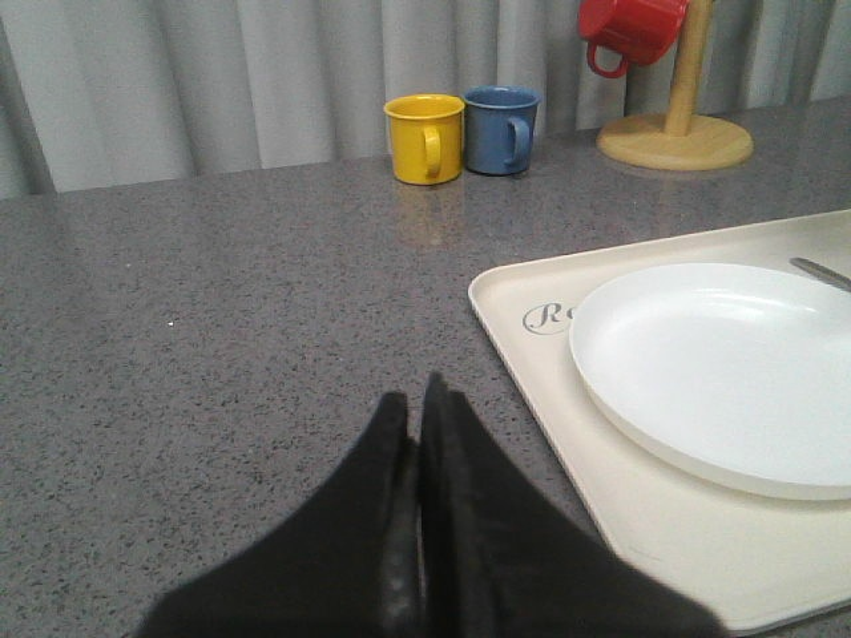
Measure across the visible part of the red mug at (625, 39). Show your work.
Physical size ≈ 7.7 cm
Edges: (584, 39), (674, 39)
Apparent size = 674 - 584 = 90 px
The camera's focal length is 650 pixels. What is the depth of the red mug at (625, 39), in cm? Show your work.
Distance from the camera = focal length × physical size / apparent size = 650 × 7.7 / 90 = 55.6 cm
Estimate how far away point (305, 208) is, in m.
0.584
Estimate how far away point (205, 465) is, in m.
0.317
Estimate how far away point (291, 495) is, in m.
0.299
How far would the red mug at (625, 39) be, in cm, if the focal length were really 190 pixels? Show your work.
Distance from the camera = focal length × physical size / apparent size = 190 × 7.7 / 90 = 16.3 cm
